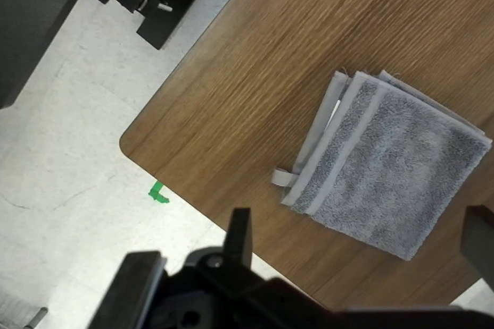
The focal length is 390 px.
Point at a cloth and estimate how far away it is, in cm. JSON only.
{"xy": [396, 155], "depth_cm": 44.0}
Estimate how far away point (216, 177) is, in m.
0.450
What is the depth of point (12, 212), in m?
1.188
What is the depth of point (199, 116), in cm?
42.5
